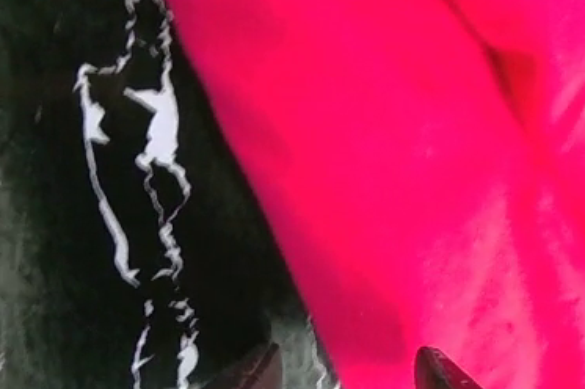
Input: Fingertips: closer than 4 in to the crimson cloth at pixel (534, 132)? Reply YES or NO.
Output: YES
